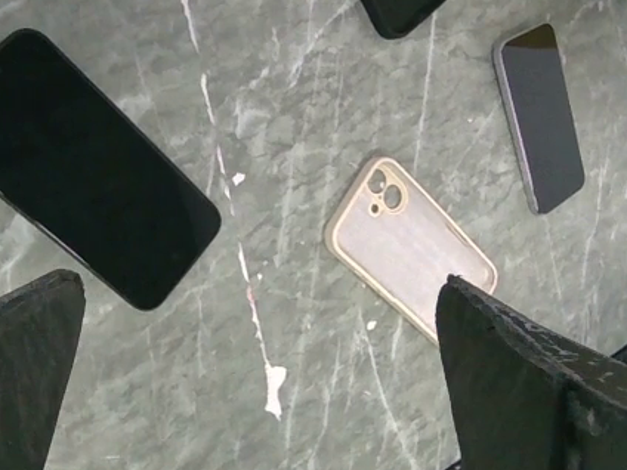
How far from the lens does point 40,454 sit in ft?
0.41

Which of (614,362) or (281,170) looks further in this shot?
(281,170)

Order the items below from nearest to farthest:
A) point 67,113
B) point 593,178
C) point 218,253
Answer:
point 67,113
point 218,253
point 593,178

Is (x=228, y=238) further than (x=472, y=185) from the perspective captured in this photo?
No

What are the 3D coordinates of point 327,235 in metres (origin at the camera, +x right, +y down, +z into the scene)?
(0.008, 0.000, 0.412)

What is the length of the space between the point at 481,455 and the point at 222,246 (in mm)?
269

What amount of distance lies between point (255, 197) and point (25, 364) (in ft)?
0.89

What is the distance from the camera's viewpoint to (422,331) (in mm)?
469

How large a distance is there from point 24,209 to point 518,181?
377 millimetres

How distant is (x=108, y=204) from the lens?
0.32 meters

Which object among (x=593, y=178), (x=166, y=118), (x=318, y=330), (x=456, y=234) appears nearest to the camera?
(x=166, y=118)

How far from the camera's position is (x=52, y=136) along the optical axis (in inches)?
11.94

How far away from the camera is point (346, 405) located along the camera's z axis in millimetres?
434

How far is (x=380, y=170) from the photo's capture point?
0.43 metres

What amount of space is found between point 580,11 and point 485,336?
1.736ft

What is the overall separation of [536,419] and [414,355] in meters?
0.38

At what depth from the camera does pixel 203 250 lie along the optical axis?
363mm

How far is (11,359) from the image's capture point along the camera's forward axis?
0.356 ft

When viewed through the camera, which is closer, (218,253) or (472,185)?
(218,253)

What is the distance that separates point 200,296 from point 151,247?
44 millimetres

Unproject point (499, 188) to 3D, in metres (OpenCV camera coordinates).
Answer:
(0.145, -0.037, 0.508)

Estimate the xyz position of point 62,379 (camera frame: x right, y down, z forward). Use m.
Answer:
(-0.054, 0.031, 0.136)

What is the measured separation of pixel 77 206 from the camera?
1.029ft
